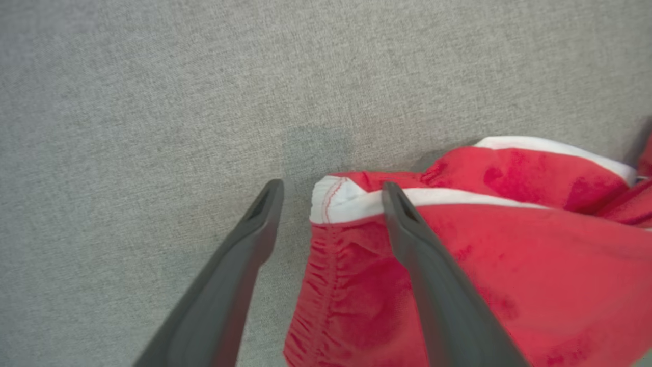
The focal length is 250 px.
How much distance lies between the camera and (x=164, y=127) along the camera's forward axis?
12.5 cm

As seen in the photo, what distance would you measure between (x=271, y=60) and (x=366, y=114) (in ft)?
0.178

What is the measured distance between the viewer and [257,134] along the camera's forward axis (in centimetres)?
12.7

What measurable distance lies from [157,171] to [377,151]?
115 millimetres

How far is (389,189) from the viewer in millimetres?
96

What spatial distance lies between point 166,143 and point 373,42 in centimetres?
11.7

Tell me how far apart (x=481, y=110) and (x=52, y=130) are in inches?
8.93

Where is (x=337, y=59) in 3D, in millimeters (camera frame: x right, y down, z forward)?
(6, -58, 123)

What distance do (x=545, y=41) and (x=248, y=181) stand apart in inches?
6.80

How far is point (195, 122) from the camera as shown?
12.5cm

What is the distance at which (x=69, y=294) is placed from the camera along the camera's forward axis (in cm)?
13.8

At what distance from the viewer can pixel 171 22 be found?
11.9 cm

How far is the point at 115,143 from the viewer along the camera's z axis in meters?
0.125

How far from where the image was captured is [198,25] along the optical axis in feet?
0.391

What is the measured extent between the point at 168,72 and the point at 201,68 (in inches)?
0.67

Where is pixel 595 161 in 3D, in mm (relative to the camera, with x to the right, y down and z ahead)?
(138, -7, 120)

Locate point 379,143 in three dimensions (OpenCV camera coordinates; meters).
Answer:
(0.028, -0.017, 0.129)

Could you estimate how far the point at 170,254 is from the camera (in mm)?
135
